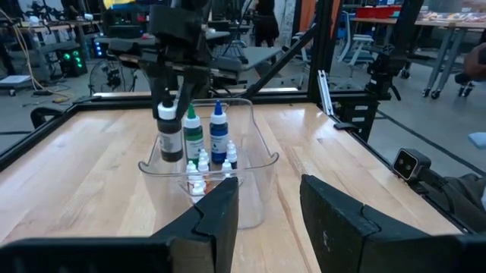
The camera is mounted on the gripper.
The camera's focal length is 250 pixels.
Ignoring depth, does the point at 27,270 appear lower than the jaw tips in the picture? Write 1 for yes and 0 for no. 1
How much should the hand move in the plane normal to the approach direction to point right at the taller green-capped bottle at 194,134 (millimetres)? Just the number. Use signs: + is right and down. (-92, 72)
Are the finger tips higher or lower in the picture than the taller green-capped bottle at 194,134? lower
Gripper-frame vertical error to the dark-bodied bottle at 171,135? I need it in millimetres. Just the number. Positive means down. 54
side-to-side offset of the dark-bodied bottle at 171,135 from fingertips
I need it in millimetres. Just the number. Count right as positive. -111
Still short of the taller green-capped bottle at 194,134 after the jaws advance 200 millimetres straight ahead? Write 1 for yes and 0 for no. 1
